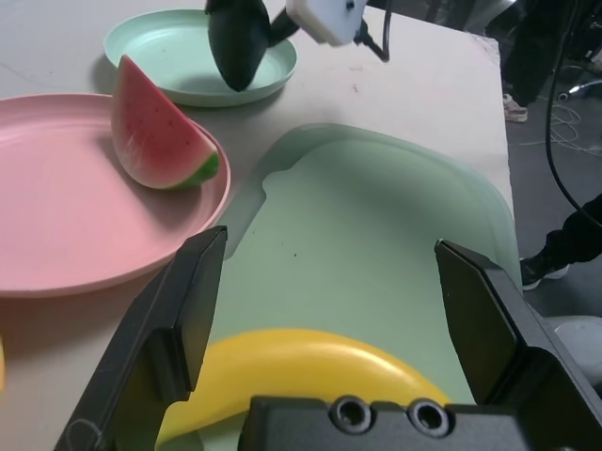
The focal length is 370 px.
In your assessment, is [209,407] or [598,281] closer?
[209,407]

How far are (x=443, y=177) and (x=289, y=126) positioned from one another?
153 millimetres

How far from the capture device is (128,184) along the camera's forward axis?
0.889ft

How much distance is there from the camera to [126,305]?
8.53 inches

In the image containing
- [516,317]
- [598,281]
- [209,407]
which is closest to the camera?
[516,317]

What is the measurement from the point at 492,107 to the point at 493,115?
0.018m

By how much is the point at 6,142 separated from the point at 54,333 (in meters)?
0.164

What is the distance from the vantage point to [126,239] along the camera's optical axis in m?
0.240

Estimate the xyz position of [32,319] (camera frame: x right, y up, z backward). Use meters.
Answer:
(-0.149, -0.051, -0.204)

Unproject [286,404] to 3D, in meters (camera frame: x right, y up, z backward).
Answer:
(-0.002, -0.029, -0.061)

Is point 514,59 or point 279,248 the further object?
point 514,59

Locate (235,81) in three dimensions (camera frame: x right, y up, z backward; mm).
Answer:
(-62, 140, -352)

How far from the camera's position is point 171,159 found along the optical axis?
0.250 meters

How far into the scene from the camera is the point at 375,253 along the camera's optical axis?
269mm

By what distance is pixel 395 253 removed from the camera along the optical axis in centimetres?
27.1

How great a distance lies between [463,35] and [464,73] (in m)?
0.157

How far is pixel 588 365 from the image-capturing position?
38.8cm

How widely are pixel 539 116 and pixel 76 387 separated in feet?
8.872

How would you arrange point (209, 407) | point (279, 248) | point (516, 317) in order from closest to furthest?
point (516, 317) < point (209, 407) < point (279, 248)

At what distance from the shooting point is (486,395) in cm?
8.9

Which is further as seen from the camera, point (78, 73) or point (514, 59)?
point (514, 59)

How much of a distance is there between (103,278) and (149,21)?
14.49 inches

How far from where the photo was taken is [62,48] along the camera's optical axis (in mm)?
386
